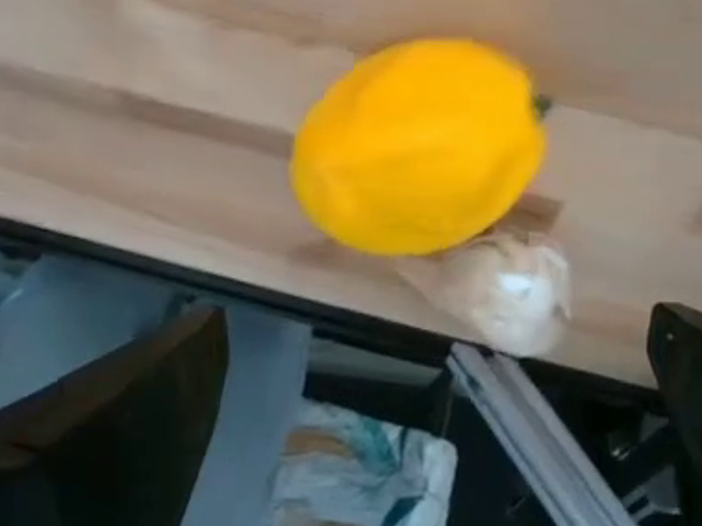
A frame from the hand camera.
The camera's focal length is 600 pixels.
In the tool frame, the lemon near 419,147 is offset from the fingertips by 1 cm left, 2 cm up and 4 cm forward.
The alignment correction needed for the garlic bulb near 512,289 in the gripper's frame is 2 cm right and 3 cm down.
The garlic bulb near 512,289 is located 8 cm from the end effector's fingertips.
